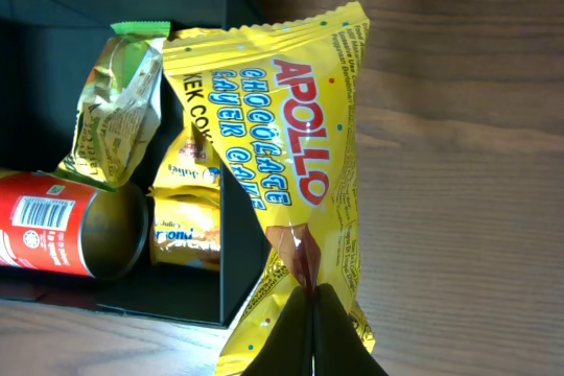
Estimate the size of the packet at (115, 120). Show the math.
Real size ≈ 11.1 cm
Edge pixels: (94, 185), (149, 22)
Apparent size = √((149 − 94)² + (185 − 22)²) = 172 px
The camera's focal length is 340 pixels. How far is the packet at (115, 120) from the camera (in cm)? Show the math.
Depth = focal length × real size ÷ apparent size = 340 × 11.1 ÷ 172 = 21.9 cm
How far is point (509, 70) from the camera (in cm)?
22.1
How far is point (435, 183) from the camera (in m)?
0.237
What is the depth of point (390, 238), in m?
0.246
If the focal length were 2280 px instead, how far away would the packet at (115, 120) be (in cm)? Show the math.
Depth = focal length × real size ÷ apparent size = 2280 × 11.1 ÷ 172 = 147.1 cm
